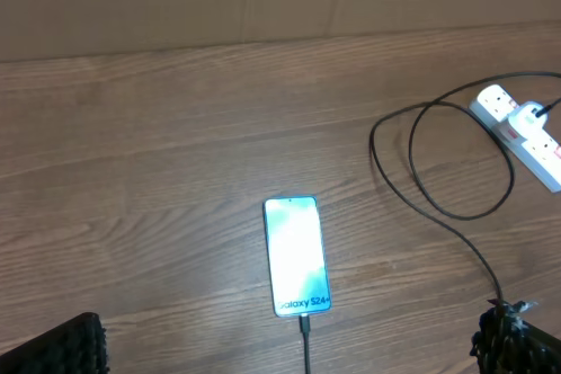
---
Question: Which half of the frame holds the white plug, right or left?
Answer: Right

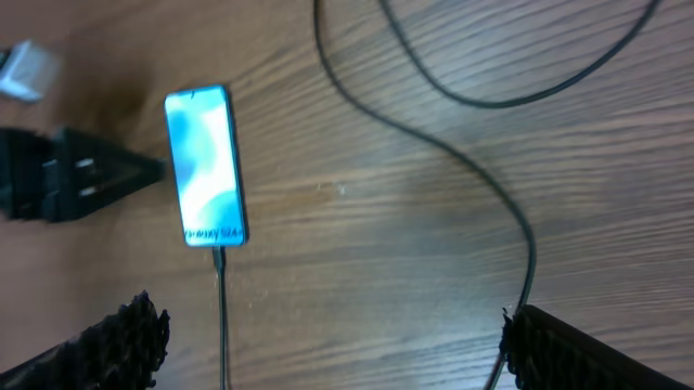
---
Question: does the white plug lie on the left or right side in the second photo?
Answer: Left

